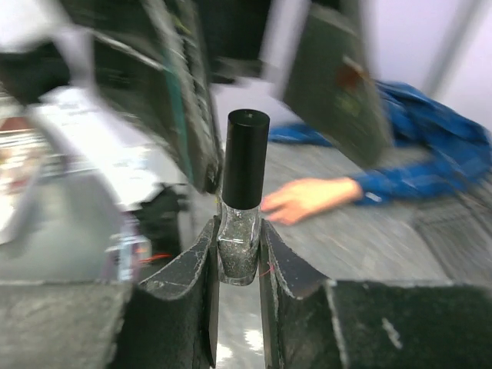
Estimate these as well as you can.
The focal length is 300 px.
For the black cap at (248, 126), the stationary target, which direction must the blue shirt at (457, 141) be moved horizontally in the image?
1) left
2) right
1) left
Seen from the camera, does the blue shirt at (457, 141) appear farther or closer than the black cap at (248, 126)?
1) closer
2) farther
2) farther
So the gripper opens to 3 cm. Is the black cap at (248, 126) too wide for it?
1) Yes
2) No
2) No
